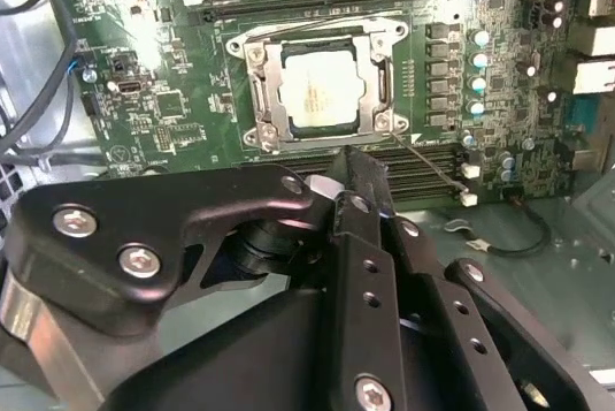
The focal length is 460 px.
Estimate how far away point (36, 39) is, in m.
0.273
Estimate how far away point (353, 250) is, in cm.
9.5
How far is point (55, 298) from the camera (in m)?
0.067
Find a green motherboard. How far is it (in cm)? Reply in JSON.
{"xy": [240, 43], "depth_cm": 26.2}
